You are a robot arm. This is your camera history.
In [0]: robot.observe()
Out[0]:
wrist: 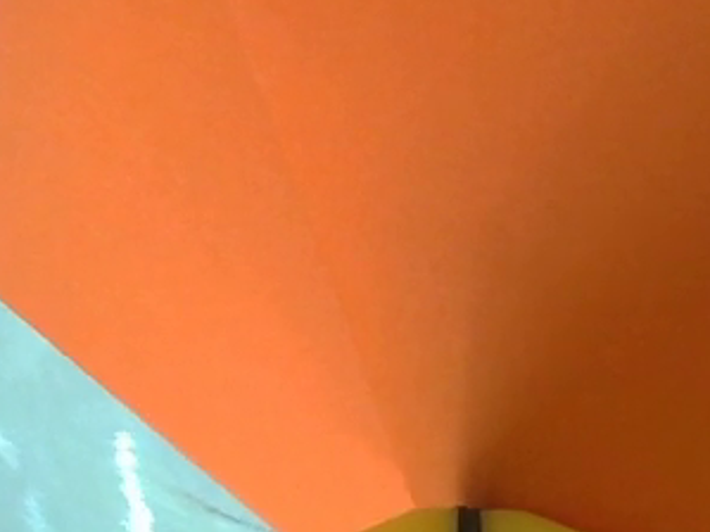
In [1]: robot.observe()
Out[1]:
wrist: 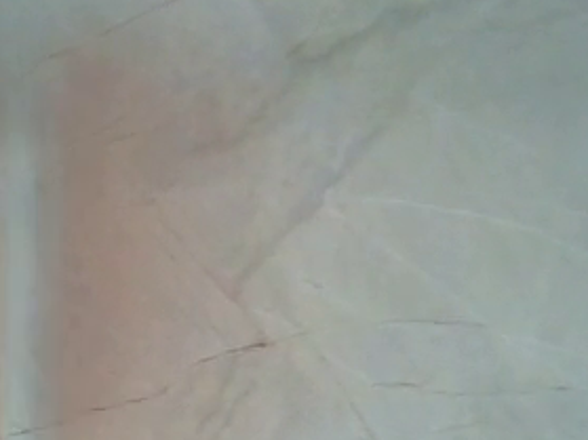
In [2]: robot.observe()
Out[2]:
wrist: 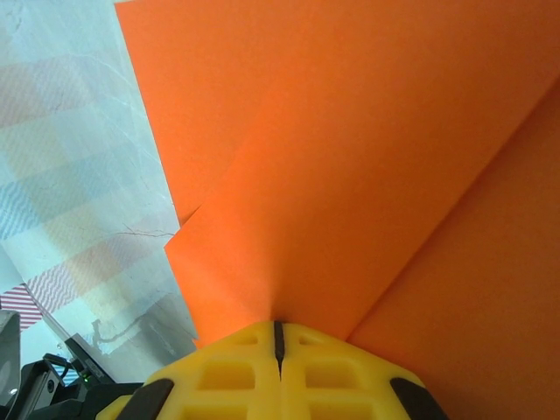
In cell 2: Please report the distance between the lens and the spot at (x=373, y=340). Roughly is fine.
0.07 metres

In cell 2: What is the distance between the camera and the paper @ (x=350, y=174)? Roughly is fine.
0.06 metres

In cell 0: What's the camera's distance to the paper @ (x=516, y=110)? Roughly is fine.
0.07 metres

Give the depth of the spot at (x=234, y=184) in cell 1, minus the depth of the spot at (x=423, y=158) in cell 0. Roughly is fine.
0.17 metres

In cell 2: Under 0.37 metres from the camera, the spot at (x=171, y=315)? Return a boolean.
True

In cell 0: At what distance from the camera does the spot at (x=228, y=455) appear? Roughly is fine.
0.12 metres

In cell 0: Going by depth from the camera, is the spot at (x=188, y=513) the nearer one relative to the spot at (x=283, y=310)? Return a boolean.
False

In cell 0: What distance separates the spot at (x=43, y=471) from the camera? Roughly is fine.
0.15 metres

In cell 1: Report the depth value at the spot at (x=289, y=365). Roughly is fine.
0.23 metres

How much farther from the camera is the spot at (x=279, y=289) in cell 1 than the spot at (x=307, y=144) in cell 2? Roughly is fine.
0.18 metres

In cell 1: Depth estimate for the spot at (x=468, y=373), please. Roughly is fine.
0.21 metres

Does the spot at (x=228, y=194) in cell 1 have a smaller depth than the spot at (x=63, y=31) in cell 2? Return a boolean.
False

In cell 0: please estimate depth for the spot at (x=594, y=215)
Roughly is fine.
0.07 metres

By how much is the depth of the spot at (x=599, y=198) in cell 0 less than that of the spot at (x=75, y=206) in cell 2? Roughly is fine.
0.10 metres

